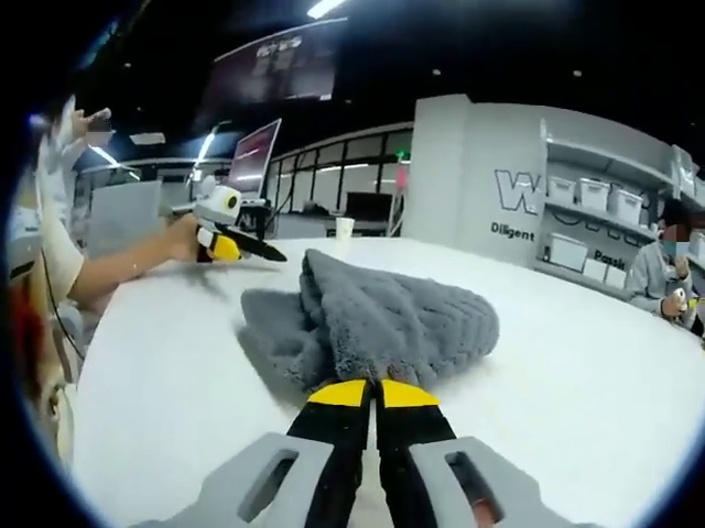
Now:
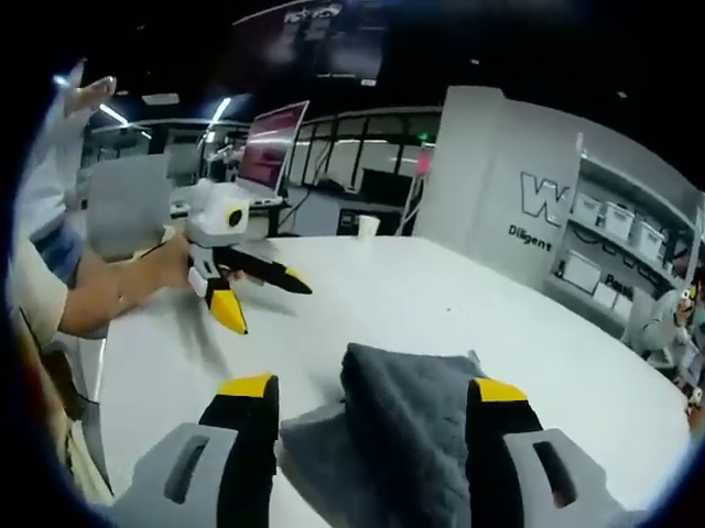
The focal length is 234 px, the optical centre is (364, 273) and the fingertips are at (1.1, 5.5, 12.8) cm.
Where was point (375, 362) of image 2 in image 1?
[329, 263]
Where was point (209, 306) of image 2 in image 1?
[213, 250]
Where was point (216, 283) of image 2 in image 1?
[220, 233]
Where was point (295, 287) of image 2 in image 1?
[274, 256]
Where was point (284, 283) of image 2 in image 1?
[266, 253]
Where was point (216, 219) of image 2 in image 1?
[218, 201]
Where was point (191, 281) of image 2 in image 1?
[199, 237]
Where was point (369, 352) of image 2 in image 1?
[325, 258]
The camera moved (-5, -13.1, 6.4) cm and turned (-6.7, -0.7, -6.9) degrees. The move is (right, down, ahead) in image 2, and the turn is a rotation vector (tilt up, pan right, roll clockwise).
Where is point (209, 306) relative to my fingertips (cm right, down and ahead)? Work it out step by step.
In image 1: (213, 250)
Lens distortion: too large to triangulate
Depth ≈ 20.3 cm
Right of the camera ≈ -16.2 cm
Down from the camera ≈ 3.4 cm
From the fingertips = (right, down, depth) - fingertips = (-16.2, 3.4, 20.3) - (1.1, 5.5, 12.8) = (-17.3, -2.1, 7.5) cm
Between the fingers? no
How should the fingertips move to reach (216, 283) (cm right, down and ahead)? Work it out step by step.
In image 1: (220, 233)
Lens distortion: too large to triangulate
Depth ≈ 20.9 cm
Right of the camera ≈ -15.5 cm
Down from the camera ≈ 1.0 cm
From the fingertips = (right, down, depth) - fingertips = (-15.5, 1.0, 20.9) - (1.1, 5.5, 12.8) = (-16.6, -4.5, 8.1) cm
Between the fingers? no
